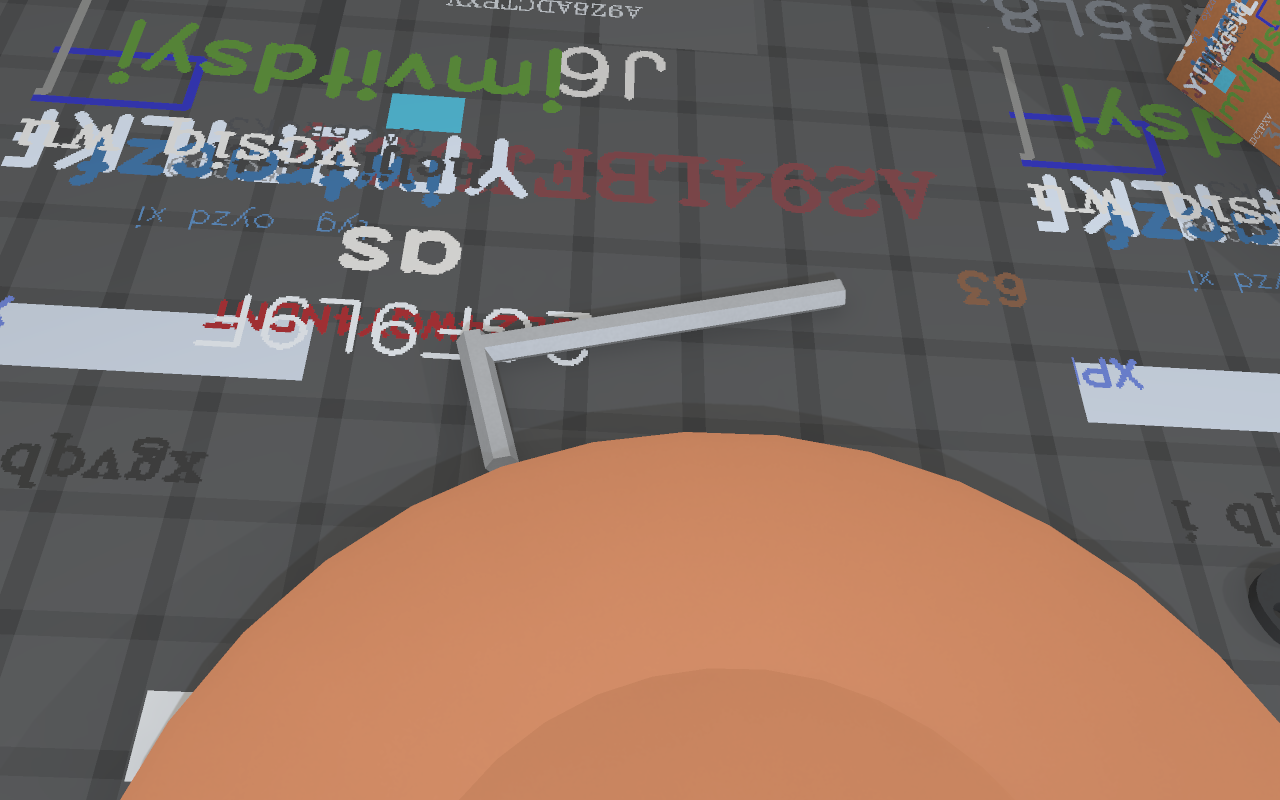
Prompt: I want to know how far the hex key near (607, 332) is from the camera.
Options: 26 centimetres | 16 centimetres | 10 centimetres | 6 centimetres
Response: 26 centimetres

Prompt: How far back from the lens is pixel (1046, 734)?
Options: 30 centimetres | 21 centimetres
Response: 21 centimetres

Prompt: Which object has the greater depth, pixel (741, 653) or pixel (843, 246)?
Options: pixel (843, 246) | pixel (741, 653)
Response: pixel (843, 246)

